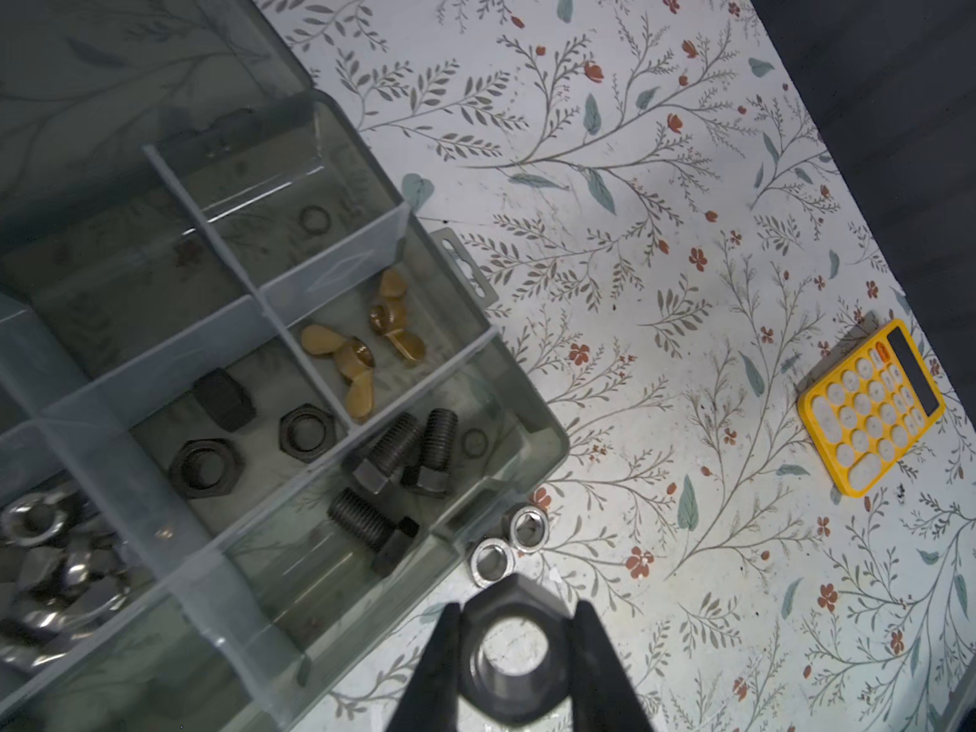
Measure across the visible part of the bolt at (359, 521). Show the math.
Real span ≈ 4.0 cm
Opposite edges: (332, 502), (405, 553)
Span in pixels = √((405 − 332)² + (553 − 502)²) = 89 px
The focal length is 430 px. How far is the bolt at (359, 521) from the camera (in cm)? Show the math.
Depth = focal length × real span / span in pixels = 430 × 4.0 / 89 = 19.3 cm
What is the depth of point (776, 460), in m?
0.317
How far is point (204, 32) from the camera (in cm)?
22.7
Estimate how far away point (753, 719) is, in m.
0.275
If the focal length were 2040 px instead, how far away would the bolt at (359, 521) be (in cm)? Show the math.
Depth = focal length × real span / span in pixels = 2040 × 4.0 / 89 = 91.7 cm
